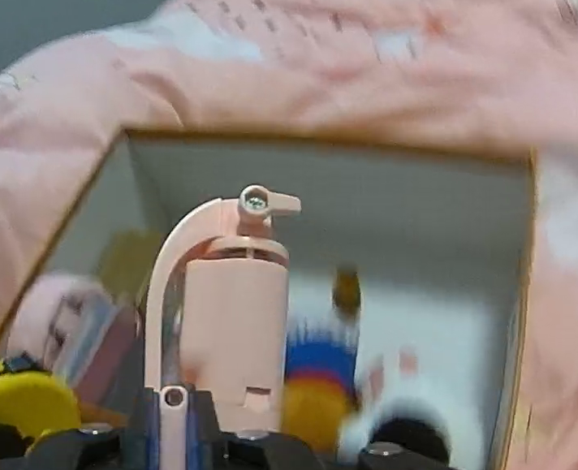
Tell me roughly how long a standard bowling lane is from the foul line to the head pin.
It is 60 feet, or about 18.3 metres, from the foul line to the head pin.
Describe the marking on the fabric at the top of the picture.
Small dark marks and white patches on pink
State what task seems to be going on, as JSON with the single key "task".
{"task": "reaching toward or handling items in an open box"}
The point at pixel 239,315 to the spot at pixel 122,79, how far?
roughly 0.422 m
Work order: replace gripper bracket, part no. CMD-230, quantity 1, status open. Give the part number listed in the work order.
The part number is CMD-230.
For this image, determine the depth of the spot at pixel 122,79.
roughly 0.526 m
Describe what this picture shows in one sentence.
A pale pink mechanical part with a rounded body and a curved arm is seen in front of an open box of blurry, colourful items, with pink patterned fabric around it.
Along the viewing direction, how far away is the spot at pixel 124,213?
roughly 0.455 m
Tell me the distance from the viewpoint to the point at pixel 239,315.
roughly 0.162 m
